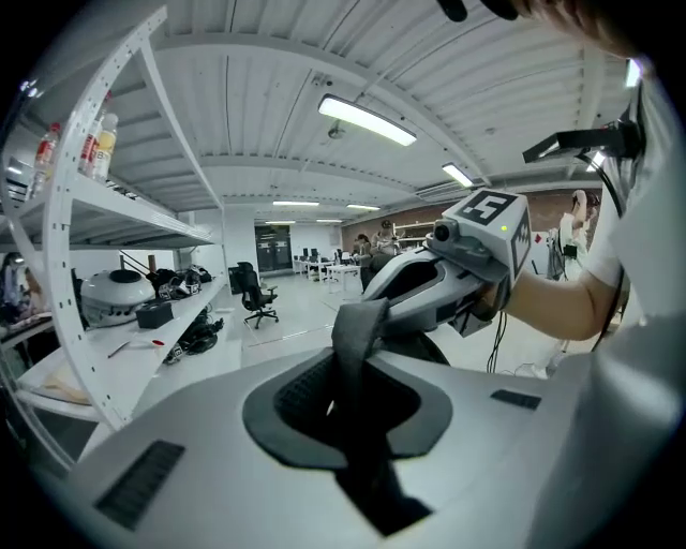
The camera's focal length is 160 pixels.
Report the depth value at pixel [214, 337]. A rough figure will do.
41 in
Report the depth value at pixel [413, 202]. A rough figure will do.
188 in
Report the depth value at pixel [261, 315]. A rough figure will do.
111 in
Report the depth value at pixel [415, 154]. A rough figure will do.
98 in
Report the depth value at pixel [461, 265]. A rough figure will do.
5 in
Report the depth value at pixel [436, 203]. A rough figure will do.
175 in
